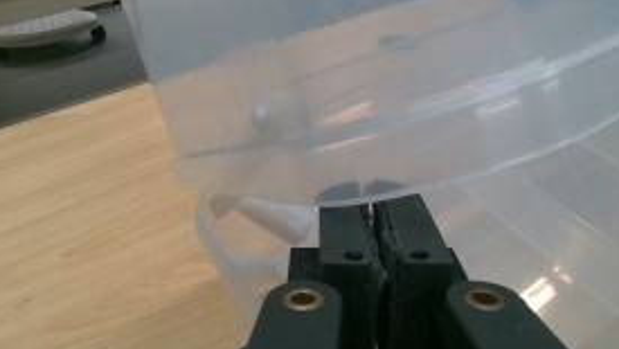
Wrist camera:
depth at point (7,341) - 284 millimeters
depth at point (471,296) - 73 millimeters
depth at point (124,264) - 327 millimeters
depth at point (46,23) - 1713 millimeters
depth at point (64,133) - 435 millimeters
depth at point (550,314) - 282 millimeters
